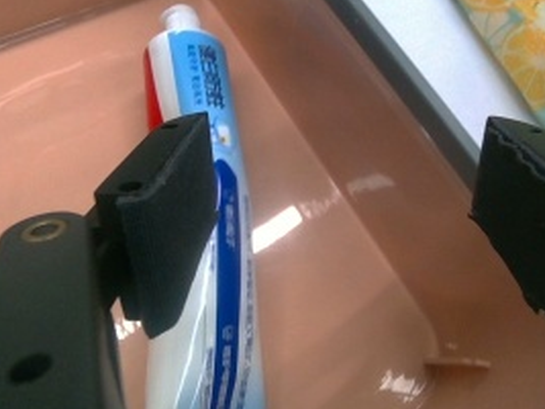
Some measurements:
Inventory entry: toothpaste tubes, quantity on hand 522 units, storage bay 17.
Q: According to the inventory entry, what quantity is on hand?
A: 522 units
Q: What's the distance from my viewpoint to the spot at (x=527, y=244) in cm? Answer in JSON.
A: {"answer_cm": 8.5}
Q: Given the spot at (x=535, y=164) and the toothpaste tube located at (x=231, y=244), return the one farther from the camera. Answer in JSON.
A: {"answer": "toothpaste tube located at (x=231, y=244)"}
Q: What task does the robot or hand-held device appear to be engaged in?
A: Possibly picking up or placing a tube
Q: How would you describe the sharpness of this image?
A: Somewhat soft and slightly blurry
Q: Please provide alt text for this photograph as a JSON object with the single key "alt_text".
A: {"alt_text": "Black gripper fingers above a shiny, pinkish-orange tray holding a white, blue and red toothpaste tube."}
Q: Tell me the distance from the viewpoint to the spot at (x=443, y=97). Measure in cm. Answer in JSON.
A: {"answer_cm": 23.7}
